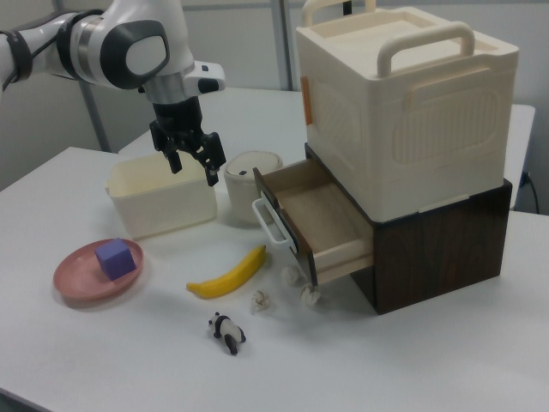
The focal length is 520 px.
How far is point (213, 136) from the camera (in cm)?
86.1
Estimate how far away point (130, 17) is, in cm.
70.4
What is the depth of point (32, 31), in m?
0.71
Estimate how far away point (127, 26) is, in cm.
69.5
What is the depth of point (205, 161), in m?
0.89
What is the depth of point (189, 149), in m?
0.89
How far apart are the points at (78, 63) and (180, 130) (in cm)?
19.3
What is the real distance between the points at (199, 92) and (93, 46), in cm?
18.3
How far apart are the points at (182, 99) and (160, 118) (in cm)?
4.8
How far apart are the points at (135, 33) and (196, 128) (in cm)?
20.4
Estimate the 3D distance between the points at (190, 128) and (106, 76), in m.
0.18
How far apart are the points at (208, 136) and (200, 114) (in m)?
0.04
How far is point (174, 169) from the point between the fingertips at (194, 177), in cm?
4.4
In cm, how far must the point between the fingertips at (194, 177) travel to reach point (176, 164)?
4.5
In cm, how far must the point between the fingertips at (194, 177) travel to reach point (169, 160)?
5.5
